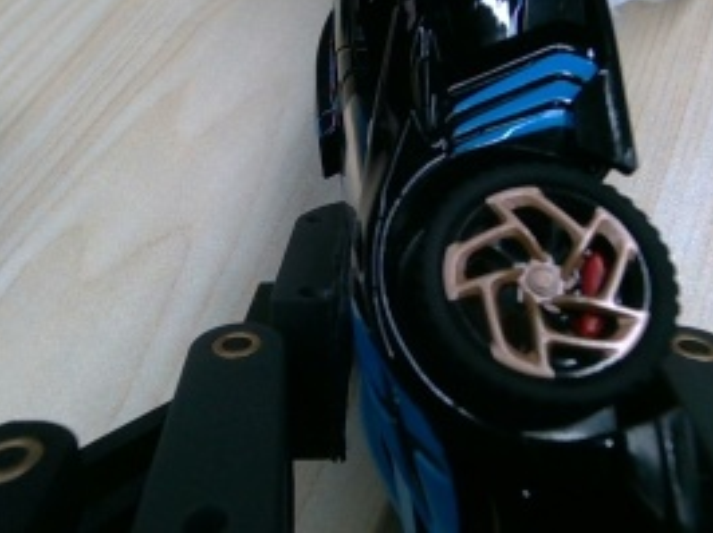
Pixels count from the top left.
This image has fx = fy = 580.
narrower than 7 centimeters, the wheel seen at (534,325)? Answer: Yes.
